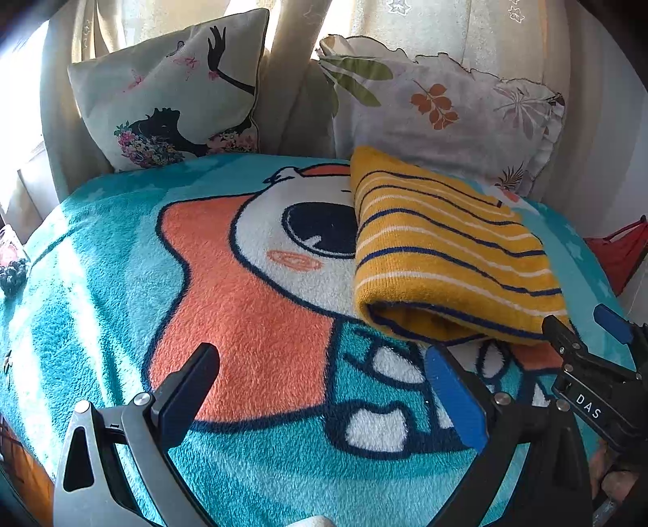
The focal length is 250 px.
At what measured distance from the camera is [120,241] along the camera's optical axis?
22.8cm

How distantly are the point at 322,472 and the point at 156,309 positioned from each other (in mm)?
176

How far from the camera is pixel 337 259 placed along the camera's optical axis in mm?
231

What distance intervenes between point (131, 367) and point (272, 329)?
0.118 metres

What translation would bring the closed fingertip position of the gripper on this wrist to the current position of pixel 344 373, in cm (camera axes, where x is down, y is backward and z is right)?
(3.2, -2.6, 1.5)

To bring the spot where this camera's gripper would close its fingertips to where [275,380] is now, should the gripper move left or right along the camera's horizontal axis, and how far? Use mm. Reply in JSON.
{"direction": "left", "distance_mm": 30}

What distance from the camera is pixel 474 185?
376mm

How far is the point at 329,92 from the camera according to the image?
0.338m

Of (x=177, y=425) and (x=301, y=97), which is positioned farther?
(x=301, y=97)

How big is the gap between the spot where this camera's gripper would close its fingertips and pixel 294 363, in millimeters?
43

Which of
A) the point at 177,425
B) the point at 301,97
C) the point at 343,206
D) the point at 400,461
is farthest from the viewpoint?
the point at 301,97

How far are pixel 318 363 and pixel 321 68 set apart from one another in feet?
1.274

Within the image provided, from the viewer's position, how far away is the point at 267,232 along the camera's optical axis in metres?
0.248

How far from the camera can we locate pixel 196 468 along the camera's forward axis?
0.321ft

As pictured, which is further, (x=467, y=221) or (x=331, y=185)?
(x=331, y=185)

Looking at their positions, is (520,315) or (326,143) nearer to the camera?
(520,315)

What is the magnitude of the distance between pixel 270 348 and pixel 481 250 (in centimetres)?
18.8

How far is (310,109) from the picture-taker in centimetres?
37.6

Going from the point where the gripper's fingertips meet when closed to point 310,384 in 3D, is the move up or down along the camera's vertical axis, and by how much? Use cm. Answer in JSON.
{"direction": "down", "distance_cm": 3.8}

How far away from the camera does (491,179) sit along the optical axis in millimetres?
386

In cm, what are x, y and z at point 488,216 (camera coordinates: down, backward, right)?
(-6.0, -22.1, 17.9)

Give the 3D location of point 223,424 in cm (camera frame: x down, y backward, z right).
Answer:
(9.2, -12.2, -6.0)

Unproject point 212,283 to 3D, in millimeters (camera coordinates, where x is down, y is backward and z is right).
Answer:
(10, -198, -93)

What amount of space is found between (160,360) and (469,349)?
9.38 inches

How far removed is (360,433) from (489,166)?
1.568 ft

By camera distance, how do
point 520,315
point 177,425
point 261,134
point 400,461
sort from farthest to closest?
point 261,134, point 520,315, point 400,461, point 177,425

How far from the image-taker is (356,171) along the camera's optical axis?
0.273 meters
